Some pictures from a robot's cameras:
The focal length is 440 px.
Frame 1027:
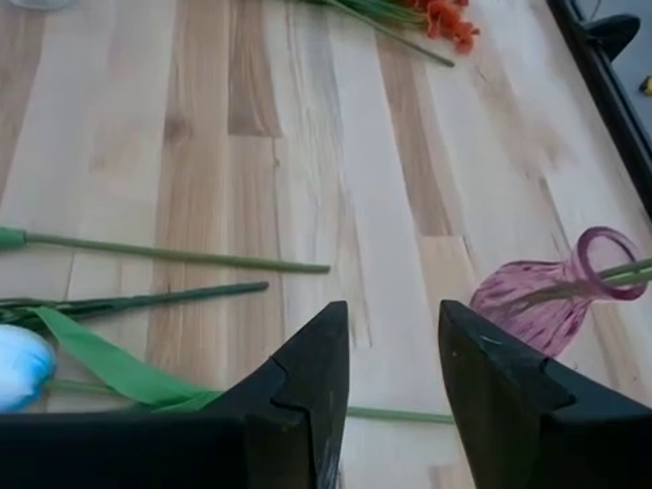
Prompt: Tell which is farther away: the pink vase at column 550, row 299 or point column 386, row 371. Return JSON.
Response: {"estimate": "point column 386, row 371"}

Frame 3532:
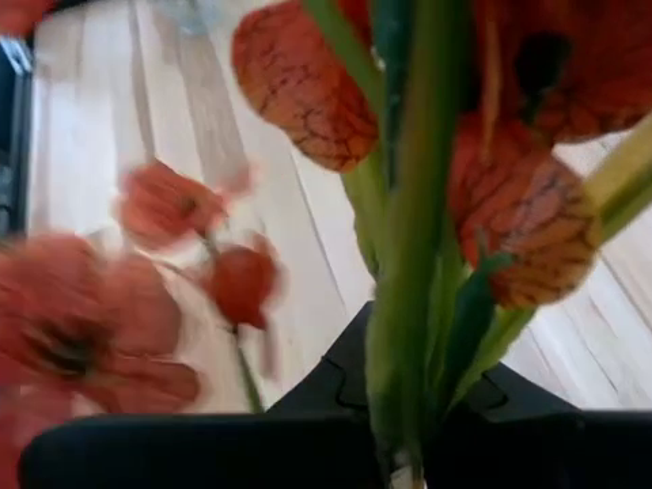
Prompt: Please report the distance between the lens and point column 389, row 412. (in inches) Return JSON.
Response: {"estimate_in": 2.5}

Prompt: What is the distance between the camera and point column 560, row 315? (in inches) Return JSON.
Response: {"estimate_in": 12.2}

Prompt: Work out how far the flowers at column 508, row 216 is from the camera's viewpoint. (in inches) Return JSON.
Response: {"estimate_in": 2.1}

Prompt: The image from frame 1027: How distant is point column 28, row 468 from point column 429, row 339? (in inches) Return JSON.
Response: {"estimate_in": 10.4}

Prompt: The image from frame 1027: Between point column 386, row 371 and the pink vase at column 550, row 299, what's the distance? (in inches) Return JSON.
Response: {"estimate_in": 4.1}

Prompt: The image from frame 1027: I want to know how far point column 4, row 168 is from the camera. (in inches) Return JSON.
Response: {"estimate_in": 11.2}

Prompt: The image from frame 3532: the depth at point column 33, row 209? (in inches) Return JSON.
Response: {"estimate_in": 18.5}

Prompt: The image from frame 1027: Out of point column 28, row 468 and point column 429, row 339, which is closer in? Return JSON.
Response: {"estimate": "point column 28, row 468"}

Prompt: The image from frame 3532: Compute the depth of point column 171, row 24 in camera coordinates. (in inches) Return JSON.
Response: {"estimate_in": 22.7}

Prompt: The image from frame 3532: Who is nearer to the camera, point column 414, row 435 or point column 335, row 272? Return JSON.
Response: {"estimate": "point column 414, row 435"}

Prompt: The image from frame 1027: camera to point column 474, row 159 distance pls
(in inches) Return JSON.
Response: {"estimate_in": 14.2}

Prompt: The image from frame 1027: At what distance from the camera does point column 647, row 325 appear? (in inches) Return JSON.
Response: {"estimate_in": 12.4}

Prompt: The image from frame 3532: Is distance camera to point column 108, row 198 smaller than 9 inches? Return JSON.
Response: {"estimate": false}

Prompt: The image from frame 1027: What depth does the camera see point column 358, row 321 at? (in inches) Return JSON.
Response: {"estimate_in": 11.0}

